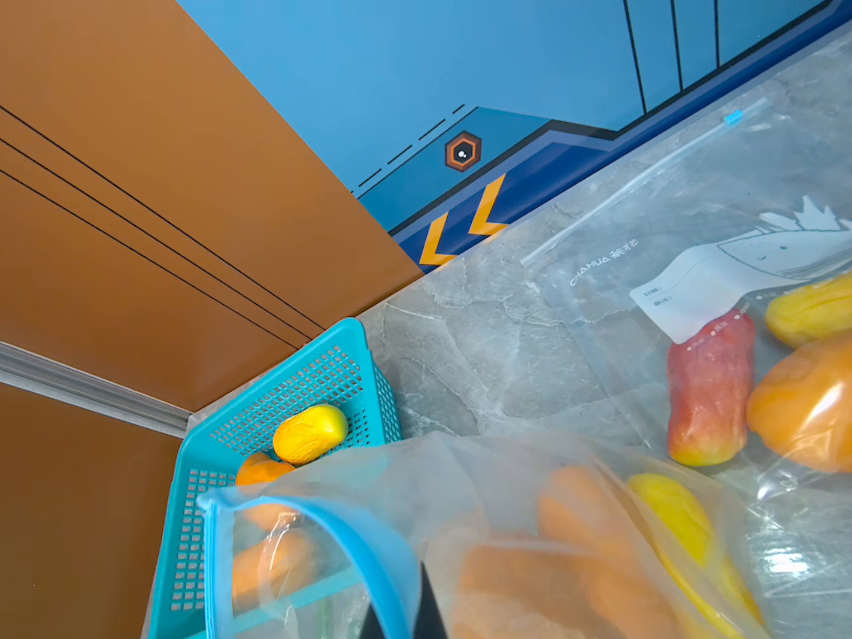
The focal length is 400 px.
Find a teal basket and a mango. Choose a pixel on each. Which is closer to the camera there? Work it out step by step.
Teal basket: pixel (329, 372), depth ≈ 51.9 cm
Mango: pixel (712, 360), depth ≈ 29.7 cm
Depths: 29.7 < 51.9
Answer: mango
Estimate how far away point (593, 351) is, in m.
0.40
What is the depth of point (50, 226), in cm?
49.2
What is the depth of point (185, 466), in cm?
57.0
